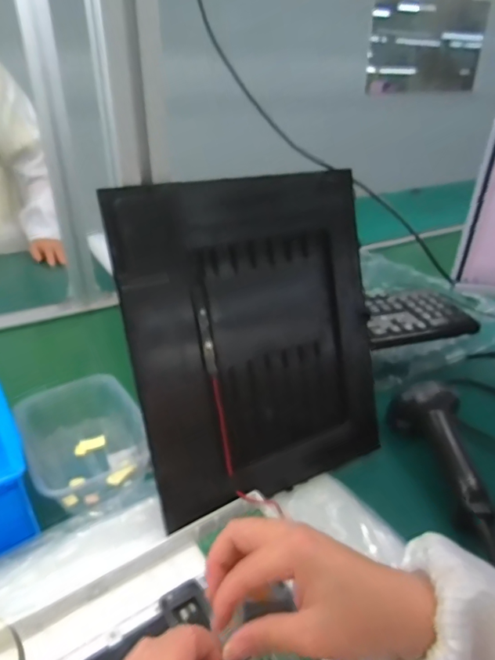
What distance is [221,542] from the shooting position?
0.271 m

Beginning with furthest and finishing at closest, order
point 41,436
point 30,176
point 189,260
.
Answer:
point 30,176 → point 41,436 → point 189,260

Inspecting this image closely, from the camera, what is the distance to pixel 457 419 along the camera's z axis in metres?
0.511

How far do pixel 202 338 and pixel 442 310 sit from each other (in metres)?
0.385

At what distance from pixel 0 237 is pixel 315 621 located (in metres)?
1.141

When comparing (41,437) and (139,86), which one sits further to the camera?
(41,437)

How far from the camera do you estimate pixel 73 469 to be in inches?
18.41

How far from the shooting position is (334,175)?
430 millimetres

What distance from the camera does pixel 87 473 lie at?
46.5 centimetres

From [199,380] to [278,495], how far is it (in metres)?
0.148

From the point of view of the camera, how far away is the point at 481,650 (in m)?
0.224

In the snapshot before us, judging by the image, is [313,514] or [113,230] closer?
[113,230]

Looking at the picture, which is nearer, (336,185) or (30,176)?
(336,185)

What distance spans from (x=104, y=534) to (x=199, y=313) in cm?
20.4

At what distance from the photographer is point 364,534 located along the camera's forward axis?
395 mm

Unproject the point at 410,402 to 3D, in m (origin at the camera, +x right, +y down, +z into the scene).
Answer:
(0.179, 0.080, 0.497)

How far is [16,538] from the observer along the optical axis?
0.387 m

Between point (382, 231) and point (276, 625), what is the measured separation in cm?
123.4

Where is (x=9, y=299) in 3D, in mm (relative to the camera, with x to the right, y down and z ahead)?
(-577, -73, 1097)

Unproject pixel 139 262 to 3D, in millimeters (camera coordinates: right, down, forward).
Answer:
(-83, -52, 348)

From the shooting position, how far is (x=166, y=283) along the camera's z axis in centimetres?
35.9

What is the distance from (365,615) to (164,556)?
20.2 cm

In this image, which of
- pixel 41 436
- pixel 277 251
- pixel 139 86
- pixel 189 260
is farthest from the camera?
pixel 41 436
